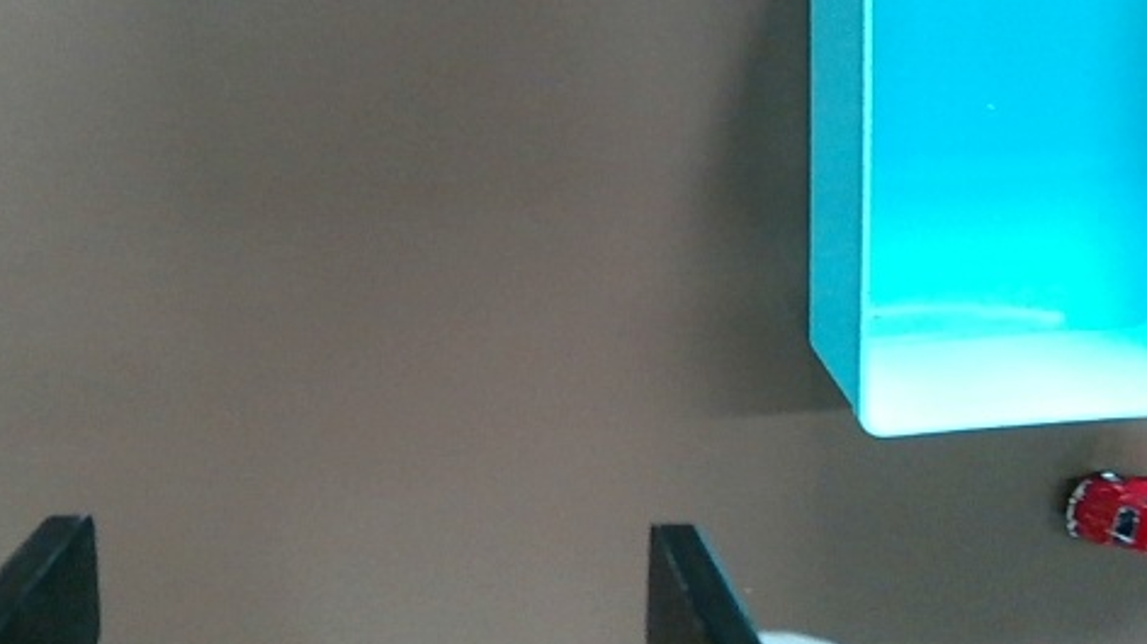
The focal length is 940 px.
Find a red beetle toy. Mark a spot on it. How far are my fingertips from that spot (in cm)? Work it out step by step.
Where the fingertips would meet: at (381, 542), depth ≈ 16.4 cm
Red beetle toy: at (1143, 516), depth ≈ 60.5 cm
Forward = object depth - fingertip depth = 60.5 - 16.4 = 44.1 cm
Right of the fingertips ≈ 46.6 cm
Down from the fingertips ≈ 14.6 cm
Straight-line distance = sqrt(forward^2 + right^2 + down^2) = sqrt(44.1^2 + 46.6^2 + 14.6^2) = 65.8 cm
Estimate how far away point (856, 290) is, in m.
0.509
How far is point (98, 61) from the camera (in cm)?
57.0
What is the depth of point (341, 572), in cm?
64.8
